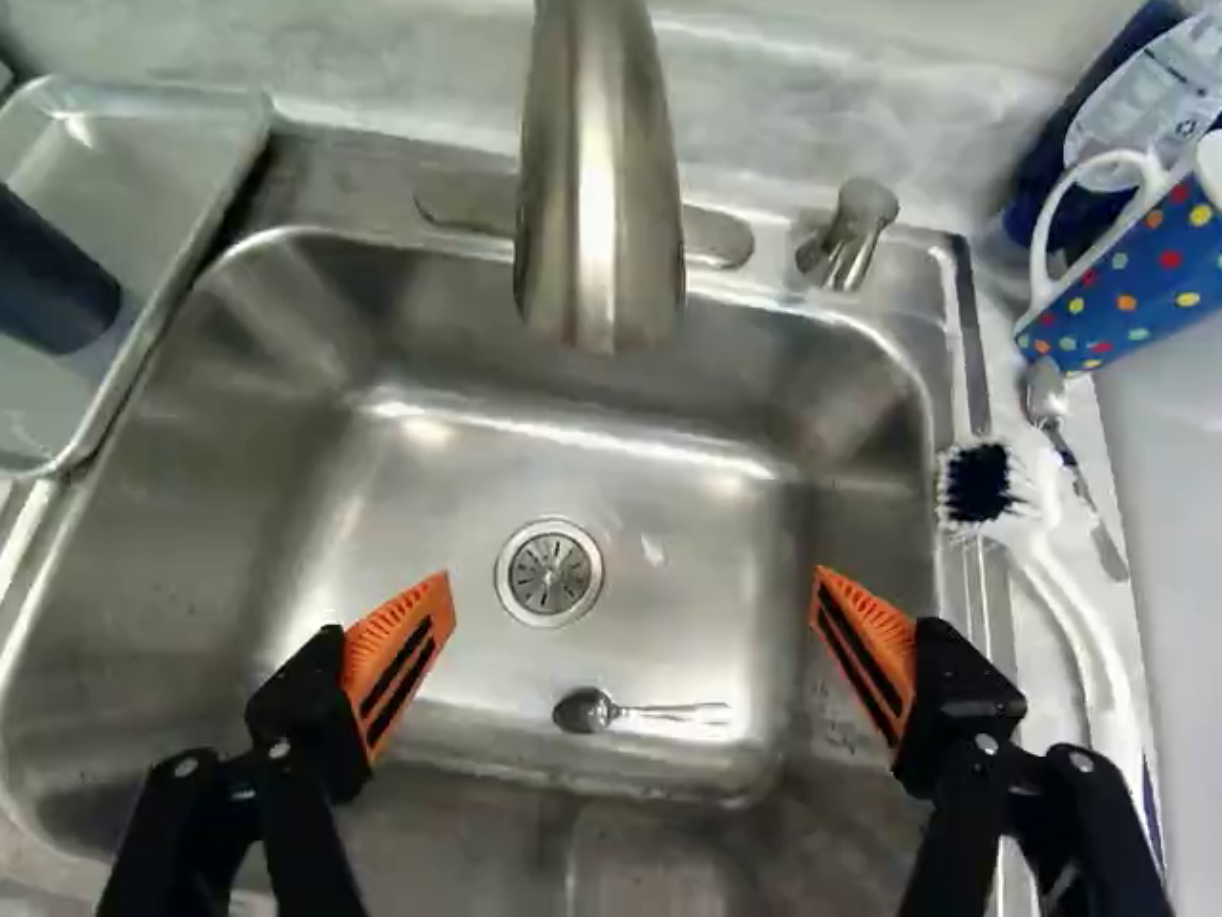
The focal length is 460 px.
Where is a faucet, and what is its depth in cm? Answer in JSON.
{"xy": [602, 213], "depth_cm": 11.6}
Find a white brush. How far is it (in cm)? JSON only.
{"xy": [1070, 612], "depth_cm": 26.4}
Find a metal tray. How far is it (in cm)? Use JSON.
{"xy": [168, 165], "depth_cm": 34.4}
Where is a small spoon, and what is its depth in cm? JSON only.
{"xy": [587, 711], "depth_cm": 42.6}
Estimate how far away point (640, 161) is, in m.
0.118
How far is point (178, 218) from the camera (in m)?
0.328
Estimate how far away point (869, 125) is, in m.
0.332
